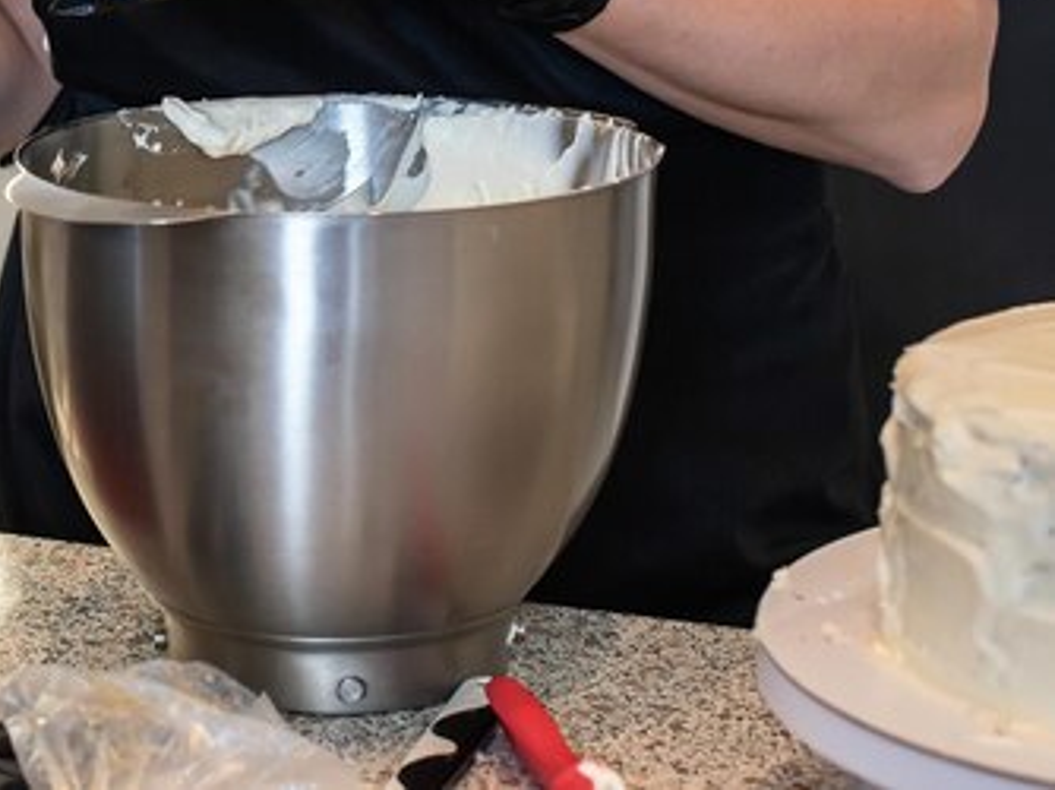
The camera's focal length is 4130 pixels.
> The stainless steel mixing bowl near column 333, row 390 width? [m] A rough figure will do. Just the number.
0.2
> How far away does the stainless steel mixing bowl near column 333, row 390 sit from the point where this was shot? [m] A rough figure will do. Just the number.
1.4
